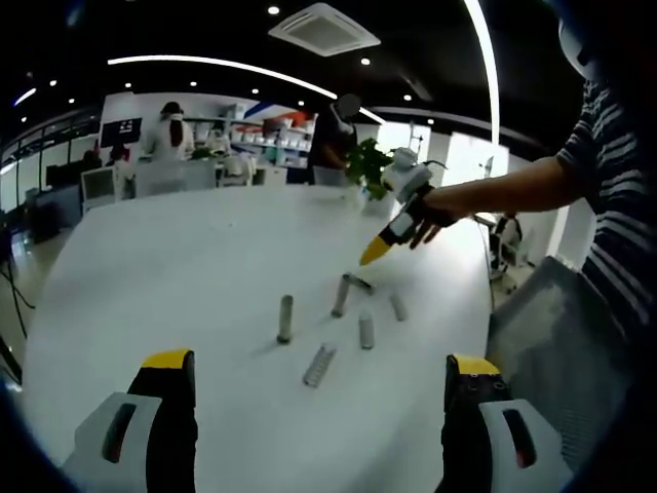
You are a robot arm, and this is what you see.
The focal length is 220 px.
please estimate depth for the spot at (182,240)
Roughly is fine. Spell it out.
fifteen inches
Work out whether the spot at (448,212) or the spot at (246,206) is the more distant one.
the spot at (246,206)
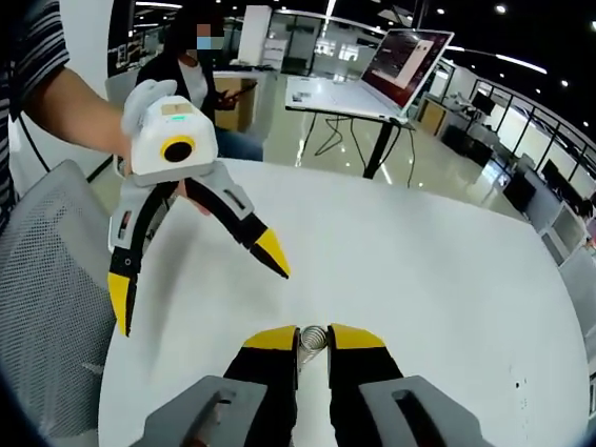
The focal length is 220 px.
please estimate depth for the spot at (372,192)
Roughly is fine. Spell it out.
seventeen inches
Work out whether the spot at (336,343) or the spot at (217,287) is the more distant one.
the spot at (217,287)
